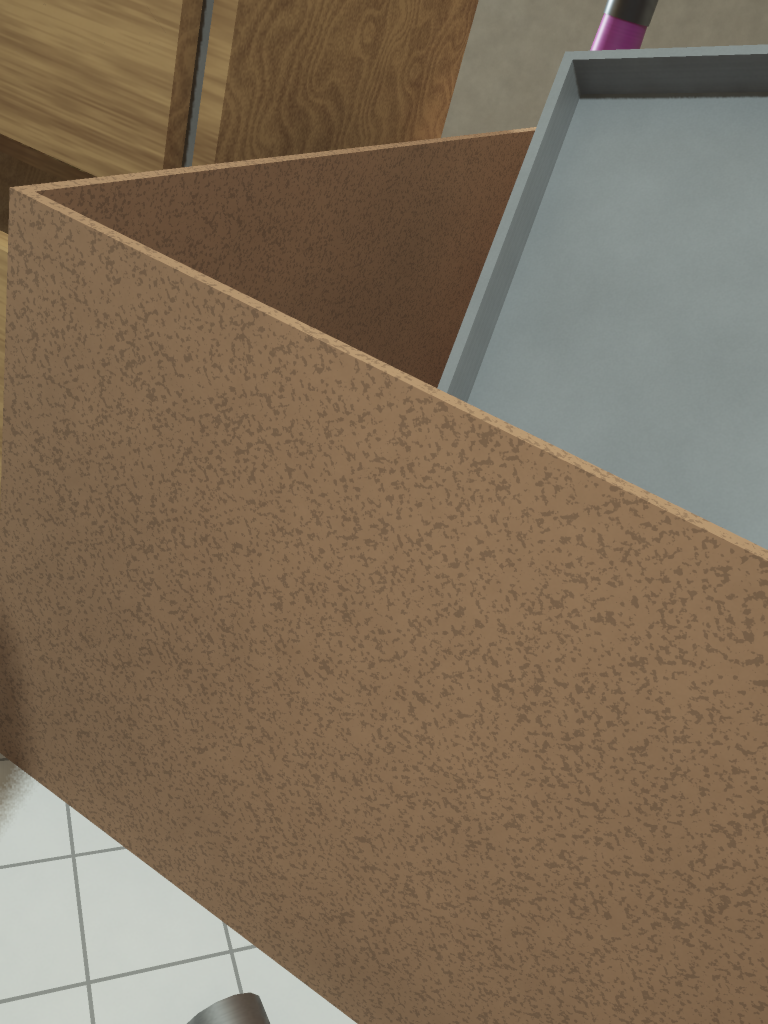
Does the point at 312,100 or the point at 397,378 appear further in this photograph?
the point at 312,100

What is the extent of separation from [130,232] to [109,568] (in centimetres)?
10.3

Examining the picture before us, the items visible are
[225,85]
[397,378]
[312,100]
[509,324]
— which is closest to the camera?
[397,378]

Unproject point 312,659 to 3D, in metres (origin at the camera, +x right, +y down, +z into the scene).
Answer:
(-0.020, 0.040, 0.250)

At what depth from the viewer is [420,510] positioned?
213 mm

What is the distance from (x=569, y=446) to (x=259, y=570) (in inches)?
4.18

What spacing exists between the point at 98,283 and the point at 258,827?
6.79 inches

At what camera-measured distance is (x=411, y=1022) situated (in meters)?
0.290

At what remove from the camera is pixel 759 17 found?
3.098 m

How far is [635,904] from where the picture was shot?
0.742 feet

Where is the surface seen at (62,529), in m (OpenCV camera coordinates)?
(-0.100, 0.005, 0.283)

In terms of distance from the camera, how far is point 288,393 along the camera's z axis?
21.9cm

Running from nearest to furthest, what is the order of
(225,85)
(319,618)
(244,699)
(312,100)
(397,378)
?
(397,378), (319,618), (244,699), (225,85), (312,100)

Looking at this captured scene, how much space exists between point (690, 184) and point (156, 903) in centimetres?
30.8

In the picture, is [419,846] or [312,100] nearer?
[419,846]

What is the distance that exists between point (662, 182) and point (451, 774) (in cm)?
20.9

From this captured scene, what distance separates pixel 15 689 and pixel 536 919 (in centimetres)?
20.1

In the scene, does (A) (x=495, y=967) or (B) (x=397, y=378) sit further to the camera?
(A) (x=495, y=967)

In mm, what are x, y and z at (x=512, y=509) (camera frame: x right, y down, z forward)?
(28, -1, 201)

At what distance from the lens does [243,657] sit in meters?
0.264

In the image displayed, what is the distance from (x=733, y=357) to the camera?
0.907 ft

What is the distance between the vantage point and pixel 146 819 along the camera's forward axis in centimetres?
32.2

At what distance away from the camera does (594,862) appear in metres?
0.227
